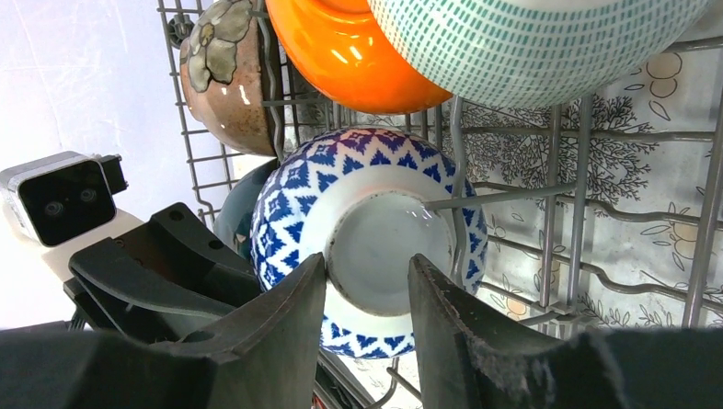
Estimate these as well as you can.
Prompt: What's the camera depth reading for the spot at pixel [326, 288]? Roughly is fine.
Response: Around 0.14 m.

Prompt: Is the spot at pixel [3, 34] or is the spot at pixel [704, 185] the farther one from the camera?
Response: The spot at pixel [3, 34], it's more distant.

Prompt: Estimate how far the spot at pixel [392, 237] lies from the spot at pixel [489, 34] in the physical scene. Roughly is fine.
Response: Looks like 0.08 m.

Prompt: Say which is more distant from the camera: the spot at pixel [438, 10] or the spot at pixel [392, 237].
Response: The spot at pixel [392, 237] is further away.

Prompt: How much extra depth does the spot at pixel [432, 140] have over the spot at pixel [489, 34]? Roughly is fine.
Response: It's 0.15 m deeper.

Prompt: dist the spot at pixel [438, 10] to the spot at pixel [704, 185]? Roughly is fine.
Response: Just about 0.11 m.

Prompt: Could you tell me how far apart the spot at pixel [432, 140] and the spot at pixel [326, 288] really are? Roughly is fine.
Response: Straight line: 0.14 m.

